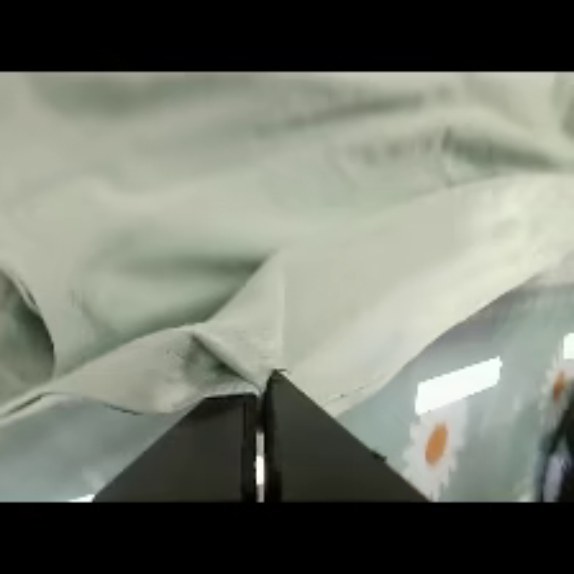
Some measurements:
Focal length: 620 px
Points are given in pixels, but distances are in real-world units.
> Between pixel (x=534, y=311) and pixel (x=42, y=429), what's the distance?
0.534 metres
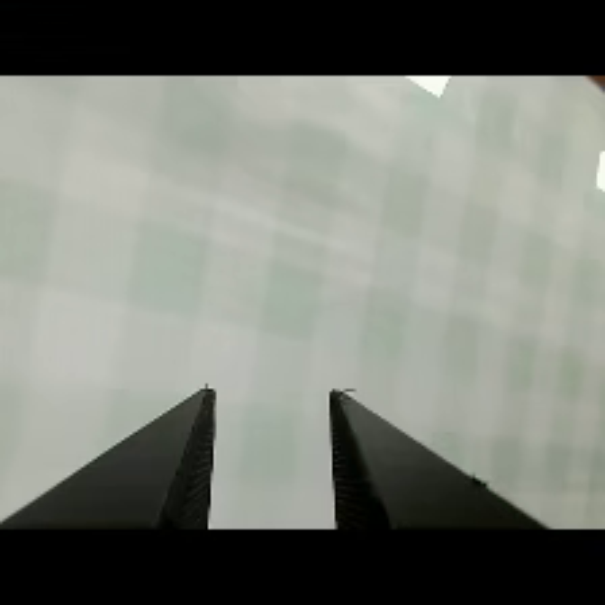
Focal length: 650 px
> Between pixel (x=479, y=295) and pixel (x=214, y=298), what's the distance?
0.218 metres
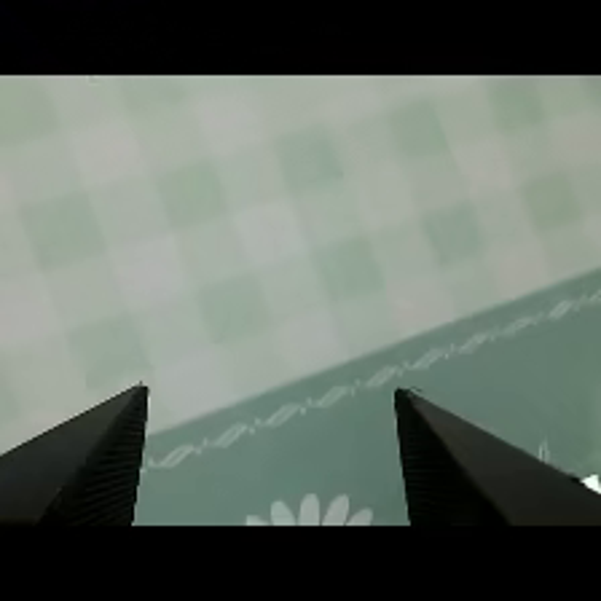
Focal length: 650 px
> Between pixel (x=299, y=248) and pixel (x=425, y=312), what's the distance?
0.093 metres
